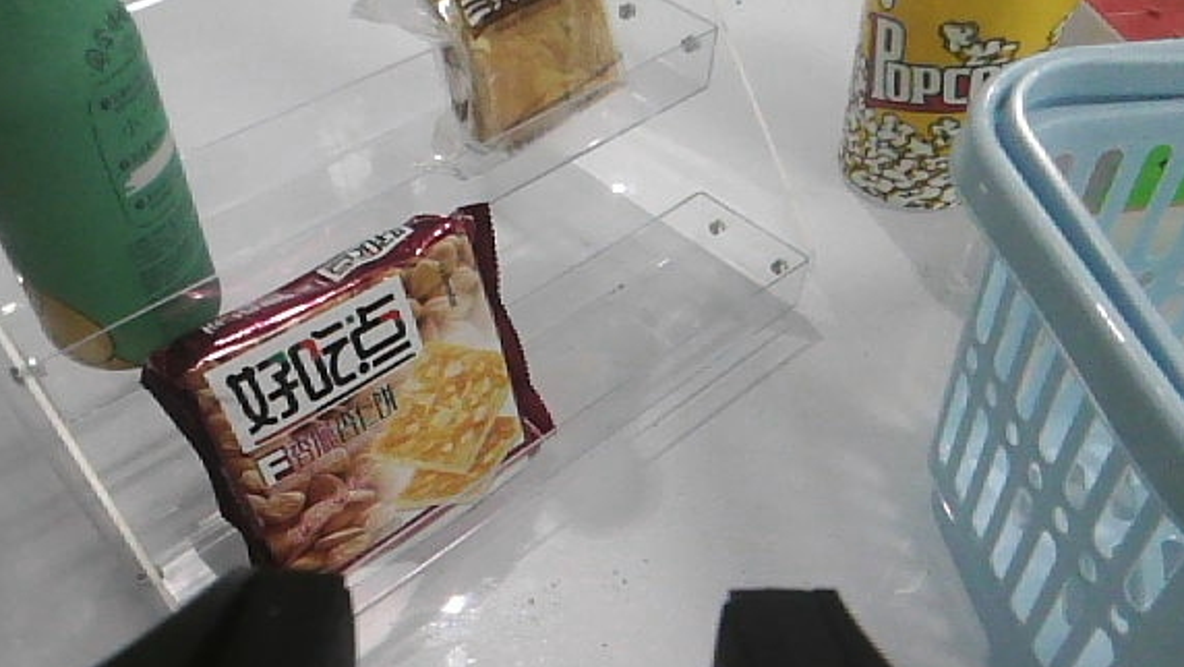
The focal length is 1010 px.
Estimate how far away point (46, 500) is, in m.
0.461
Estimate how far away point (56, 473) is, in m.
0.470
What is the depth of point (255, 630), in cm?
10.2
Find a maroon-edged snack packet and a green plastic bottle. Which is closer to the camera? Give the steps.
Maroon-edged snack packet: at (350, 407), depth ≈ 38.0 cm
Green plastic bottle: at (34, 71), depth ≈ 29.2 cm
Compare the depths: 29.2 < 38.0
Closer to the camera: green plastic bottle
